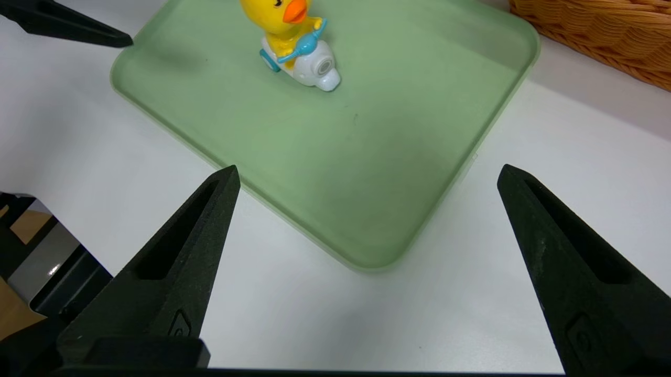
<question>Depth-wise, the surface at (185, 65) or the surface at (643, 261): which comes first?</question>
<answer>The surface at (643, 261)</answer>
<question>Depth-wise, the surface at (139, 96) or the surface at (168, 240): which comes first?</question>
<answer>The surface at (168, 240)</answer>
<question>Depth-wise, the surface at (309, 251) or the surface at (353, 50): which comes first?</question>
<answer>The surface at (309, 251)</answer>
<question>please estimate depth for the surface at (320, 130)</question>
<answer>323 millimetres</answer>
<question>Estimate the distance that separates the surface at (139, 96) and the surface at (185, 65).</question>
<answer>61 millimetres</answer>
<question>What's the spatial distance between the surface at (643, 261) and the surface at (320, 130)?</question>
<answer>276 millimetres</answer>
